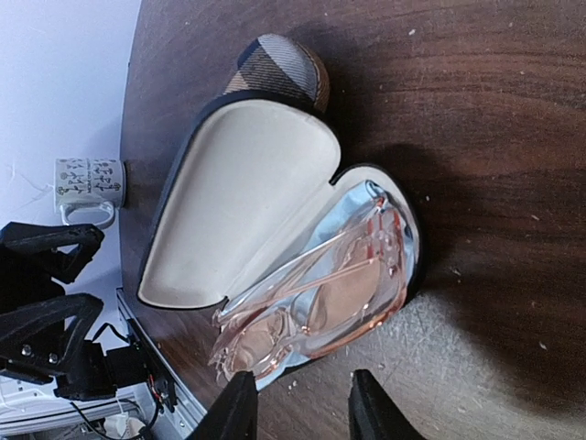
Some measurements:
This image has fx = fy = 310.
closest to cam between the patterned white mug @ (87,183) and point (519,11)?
Point (519,11)
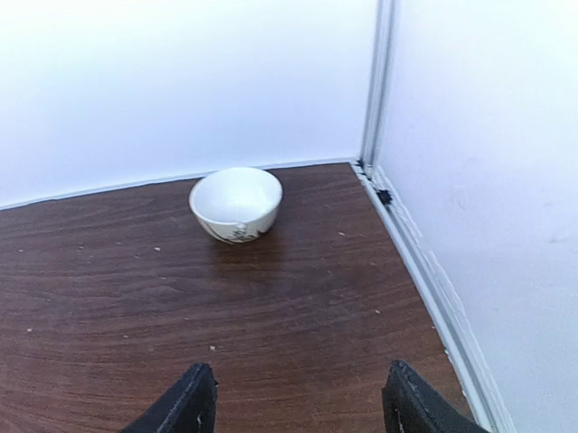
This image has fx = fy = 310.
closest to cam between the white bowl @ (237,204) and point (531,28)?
Point (531,28)
